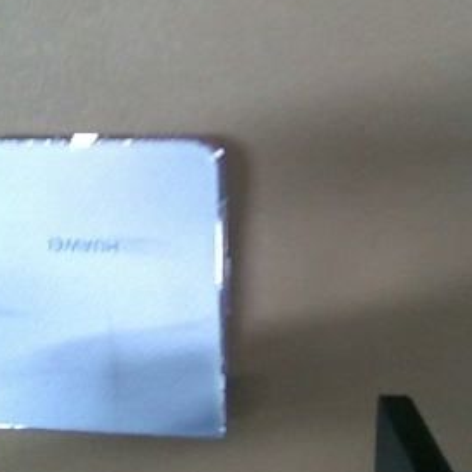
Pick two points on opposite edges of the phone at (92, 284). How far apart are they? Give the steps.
Actual span ≈ 8.5 cm
Opposite edges: (92, 133), (92, 431)
Span in pixels = 431 - 133 = 298 px
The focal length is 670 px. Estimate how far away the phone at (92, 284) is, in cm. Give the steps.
Depth = focal length · actual span / span in pixels = 670 · 8.5 / 298 = 19.1 cm
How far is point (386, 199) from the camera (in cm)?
19.3
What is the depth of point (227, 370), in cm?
20.2
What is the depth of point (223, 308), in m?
0.19
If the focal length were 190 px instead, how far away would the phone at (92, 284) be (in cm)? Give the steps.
Depth = focal length · actual span / span in pixels = 190 · 8.5 / 298 = 5.4 cm
